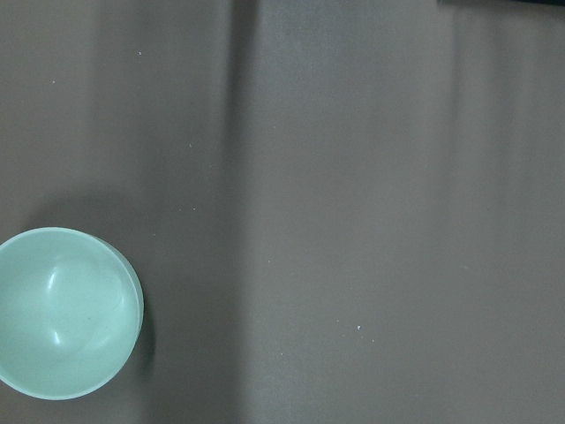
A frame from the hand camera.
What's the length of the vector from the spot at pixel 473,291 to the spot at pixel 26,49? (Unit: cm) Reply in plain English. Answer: The distance is about 46.5 cm.
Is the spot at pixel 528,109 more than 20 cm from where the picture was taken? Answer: Yes
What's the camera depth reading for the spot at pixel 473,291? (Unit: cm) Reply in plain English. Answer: 37.1 cm, roughly.
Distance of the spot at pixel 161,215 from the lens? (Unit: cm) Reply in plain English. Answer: Depth: 37.3 cm.
